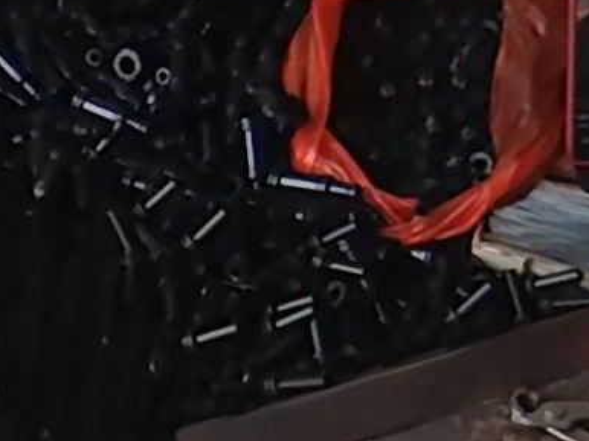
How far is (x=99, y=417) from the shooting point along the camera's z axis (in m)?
0.549

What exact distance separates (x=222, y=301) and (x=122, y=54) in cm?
23.4

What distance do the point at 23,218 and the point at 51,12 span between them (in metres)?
0.247

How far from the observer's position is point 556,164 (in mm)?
691

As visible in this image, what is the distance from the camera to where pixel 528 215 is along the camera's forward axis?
0.677 metres

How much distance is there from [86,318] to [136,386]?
6.1 cm

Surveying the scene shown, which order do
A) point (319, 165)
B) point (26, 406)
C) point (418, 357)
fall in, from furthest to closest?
point (319, 165) > point (418, 357) > point (26, 406)

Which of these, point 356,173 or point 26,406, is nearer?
point 26,406

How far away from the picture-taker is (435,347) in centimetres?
60.9

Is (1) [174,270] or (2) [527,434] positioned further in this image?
(1) [174,270]

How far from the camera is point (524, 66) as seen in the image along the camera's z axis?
2.216ft

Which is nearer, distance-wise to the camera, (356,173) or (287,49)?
(356,173)

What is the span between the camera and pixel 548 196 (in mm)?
687

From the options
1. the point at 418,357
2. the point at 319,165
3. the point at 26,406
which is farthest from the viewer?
the point at 319,165

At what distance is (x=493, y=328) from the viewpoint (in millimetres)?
612

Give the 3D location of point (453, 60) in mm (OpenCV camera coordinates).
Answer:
(124, -125, 727)

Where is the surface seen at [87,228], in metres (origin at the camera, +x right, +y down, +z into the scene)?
(-0.147, 0.005, 0.646)

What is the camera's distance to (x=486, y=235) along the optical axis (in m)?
0.659

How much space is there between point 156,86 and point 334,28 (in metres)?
0.147

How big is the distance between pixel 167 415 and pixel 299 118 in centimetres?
24.3

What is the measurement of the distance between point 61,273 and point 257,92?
19.5 cm

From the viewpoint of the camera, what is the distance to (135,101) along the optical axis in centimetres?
71.9

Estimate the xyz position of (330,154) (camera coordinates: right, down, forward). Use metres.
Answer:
(0.026, -0.048, 0.673)
